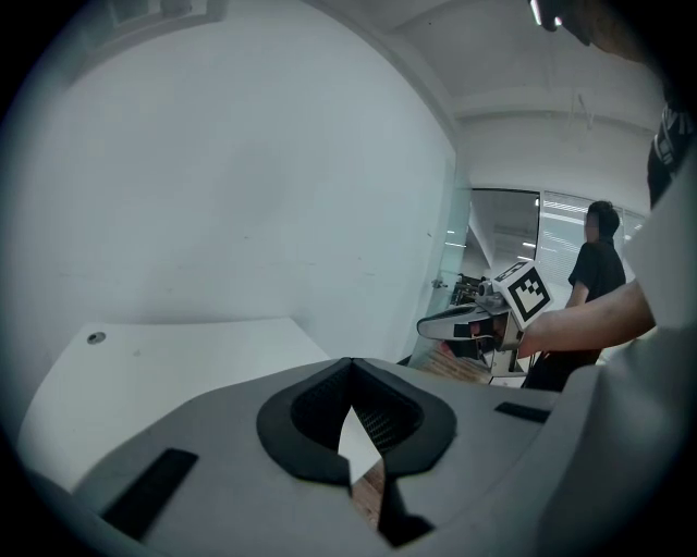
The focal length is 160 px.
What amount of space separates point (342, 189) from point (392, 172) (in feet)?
1.384

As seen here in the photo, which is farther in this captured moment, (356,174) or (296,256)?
(356,174)

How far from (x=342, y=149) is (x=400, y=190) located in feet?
1.602

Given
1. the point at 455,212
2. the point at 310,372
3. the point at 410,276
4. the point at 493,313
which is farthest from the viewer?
the point at 455,212

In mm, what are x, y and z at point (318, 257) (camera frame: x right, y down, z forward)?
(-146, -95, 743)

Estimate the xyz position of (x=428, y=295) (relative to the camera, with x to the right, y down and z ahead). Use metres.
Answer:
(0.836, 0.186, 1.653)

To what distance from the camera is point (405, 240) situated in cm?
114.7

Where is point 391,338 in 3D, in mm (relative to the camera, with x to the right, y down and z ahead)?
(363, 537, 1373)

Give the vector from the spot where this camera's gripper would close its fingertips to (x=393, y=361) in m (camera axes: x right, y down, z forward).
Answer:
(0.435, 0.804, 1.433)

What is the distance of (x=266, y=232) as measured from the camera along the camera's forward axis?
22.58 inches

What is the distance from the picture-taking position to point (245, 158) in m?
0.448

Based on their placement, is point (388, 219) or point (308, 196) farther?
point (388, 219)

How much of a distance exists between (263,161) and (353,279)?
27.41 inches

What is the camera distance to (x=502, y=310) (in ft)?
0.593

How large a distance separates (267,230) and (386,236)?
2.270 feet

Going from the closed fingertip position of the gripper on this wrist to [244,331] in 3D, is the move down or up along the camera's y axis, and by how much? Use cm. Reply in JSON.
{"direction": "down", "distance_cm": 13.6}

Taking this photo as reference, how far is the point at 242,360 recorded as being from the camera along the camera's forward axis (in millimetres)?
376

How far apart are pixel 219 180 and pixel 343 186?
525 mm

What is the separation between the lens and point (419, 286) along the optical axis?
4.812ft

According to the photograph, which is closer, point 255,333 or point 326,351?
point 255,333

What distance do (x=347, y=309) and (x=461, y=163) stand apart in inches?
84.10

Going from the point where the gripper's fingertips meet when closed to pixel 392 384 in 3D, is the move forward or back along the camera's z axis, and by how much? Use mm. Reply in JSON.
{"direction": "back", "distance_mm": 36}

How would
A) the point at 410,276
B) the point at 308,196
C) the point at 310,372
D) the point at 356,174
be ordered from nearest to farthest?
the point at 310,372 → the point at 308,196 → the point at 356,174 → the point at 410,276

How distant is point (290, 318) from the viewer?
0.713m

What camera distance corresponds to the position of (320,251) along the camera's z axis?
2.445 ft

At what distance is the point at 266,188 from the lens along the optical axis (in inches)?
20.80

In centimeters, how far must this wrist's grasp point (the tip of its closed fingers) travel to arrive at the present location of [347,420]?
30.5
